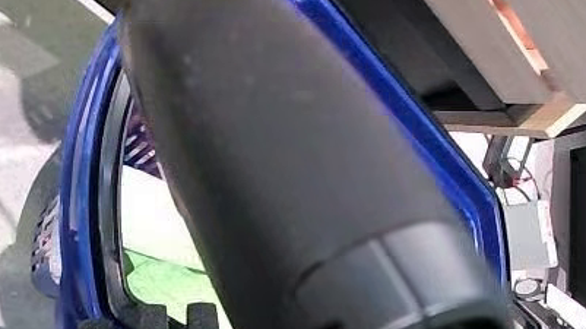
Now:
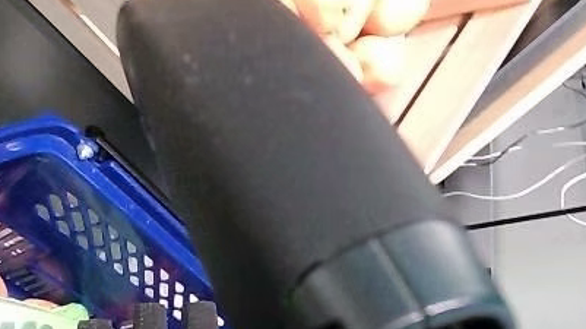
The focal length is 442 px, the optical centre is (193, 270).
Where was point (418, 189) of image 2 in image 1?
on the gripper
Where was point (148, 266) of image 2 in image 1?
hidden
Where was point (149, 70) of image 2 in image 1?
on the gripper
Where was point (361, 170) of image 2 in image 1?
on the gripper
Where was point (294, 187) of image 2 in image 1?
on the gripper
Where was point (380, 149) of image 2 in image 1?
on the gripper
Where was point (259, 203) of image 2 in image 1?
on the gripper
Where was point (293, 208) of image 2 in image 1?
on the gripper
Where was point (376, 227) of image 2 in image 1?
on the gripper
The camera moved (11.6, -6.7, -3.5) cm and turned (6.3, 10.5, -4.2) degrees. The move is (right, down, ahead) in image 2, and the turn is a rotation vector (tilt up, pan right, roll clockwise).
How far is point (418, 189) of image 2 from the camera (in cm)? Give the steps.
Match in image 1: it moves with the camera, so can't triangulate
Estimated depth ~ 6.0 cm
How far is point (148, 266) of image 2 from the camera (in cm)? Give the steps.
Match in image 1: hidden, so can't triangulate
Estimated depth ~ 50.6 cm
